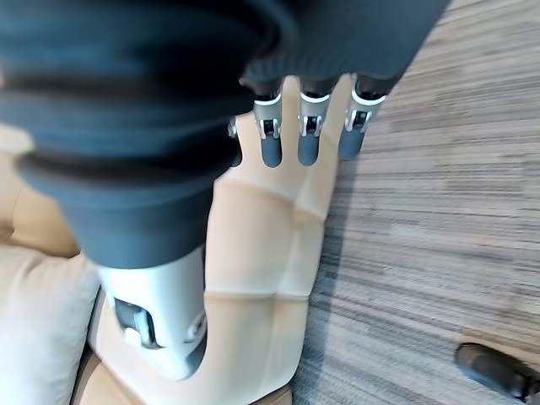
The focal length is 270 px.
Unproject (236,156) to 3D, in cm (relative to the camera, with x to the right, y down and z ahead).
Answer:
(-0.6, -1.6, 7.4)

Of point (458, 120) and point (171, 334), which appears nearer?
point (171, 334)

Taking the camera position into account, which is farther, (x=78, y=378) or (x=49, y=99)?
(x=78, y=378)

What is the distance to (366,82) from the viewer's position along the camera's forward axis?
0.099 metres

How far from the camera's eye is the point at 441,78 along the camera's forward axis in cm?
63.5

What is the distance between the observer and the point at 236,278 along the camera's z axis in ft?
1.405

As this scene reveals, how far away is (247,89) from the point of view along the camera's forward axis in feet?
0.205

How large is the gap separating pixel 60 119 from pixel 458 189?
700 mm

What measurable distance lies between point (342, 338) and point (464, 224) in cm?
37.1

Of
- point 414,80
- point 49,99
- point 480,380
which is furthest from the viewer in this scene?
point 414,80

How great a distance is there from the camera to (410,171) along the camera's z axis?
632 mm

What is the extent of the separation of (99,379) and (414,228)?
27.90 inches

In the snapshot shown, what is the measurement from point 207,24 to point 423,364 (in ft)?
2.314

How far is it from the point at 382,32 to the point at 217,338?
0.424 metres

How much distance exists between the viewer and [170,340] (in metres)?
0.072

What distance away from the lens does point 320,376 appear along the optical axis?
66.1cm

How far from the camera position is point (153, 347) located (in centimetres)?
7.2

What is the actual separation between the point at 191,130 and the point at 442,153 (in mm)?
708

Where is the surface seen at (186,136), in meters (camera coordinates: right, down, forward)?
(-0.013, -0.014, 0.049)

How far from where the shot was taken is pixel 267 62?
0.068 m

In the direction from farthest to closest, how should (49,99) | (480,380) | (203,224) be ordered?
1. (480,380)
2. (203,224)
3. (49,99)

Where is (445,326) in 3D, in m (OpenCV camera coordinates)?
(0.379, 0.228, 0.541)
